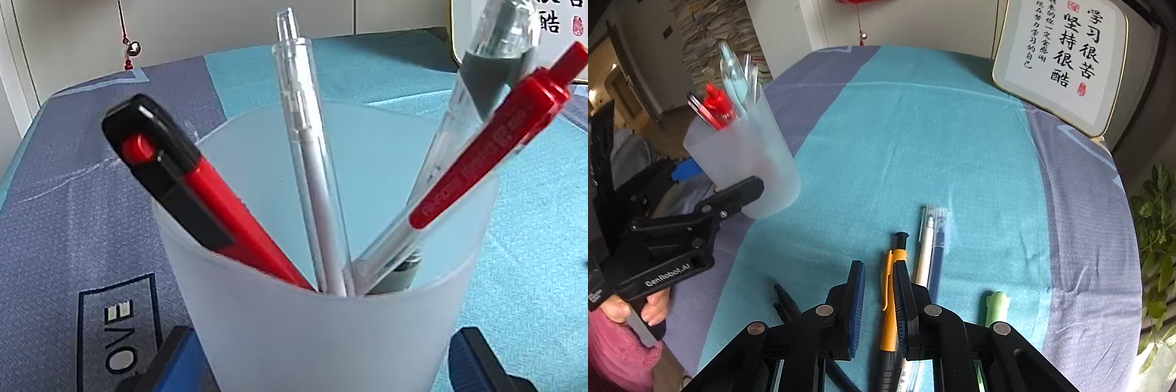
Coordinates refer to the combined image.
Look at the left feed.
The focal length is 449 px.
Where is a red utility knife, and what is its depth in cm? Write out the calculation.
Pixel: (198, 196)
Endpoints: (180, 223), (228, 184)
Size in the image = √((228 − 180)² + (223 − 184)²) = 62 px
Physical size ≈ 1.2 cm
Distance = focal length × physical size / size in the image = 449 × 1.2 / 62 = 8.7 cm
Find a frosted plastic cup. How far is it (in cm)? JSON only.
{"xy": [329, 350], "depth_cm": 8.0}
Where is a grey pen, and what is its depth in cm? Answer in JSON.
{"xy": [490, 86], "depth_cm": 8.4}
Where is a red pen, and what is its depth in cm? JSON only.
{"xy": [490, 145], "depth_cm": 8.0}
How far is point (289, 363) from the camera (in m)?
0.084
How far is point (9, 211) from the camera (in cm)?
23.3
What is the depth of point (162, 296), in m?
0.187
